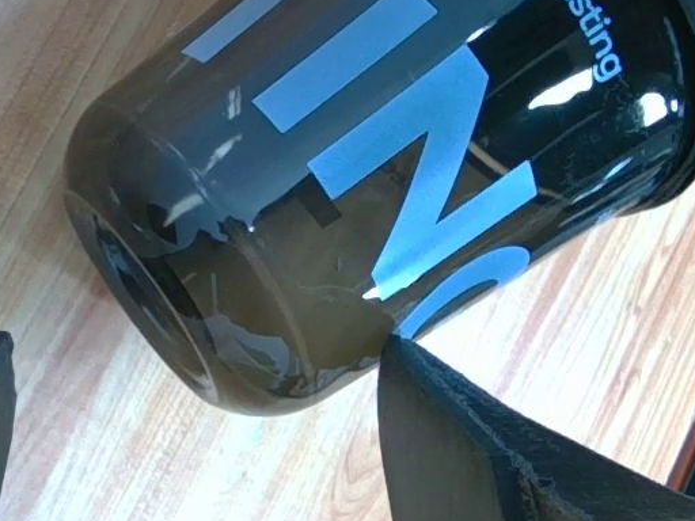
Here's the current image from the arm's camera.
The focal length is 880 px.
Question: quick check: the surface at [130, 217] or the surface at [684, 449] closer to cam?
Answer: the surface at [130, 217]

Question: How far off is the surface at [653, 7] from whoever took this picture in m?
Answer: 0.147 metres

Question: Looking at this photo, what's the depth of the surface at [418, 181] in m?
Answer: 0.136 metres

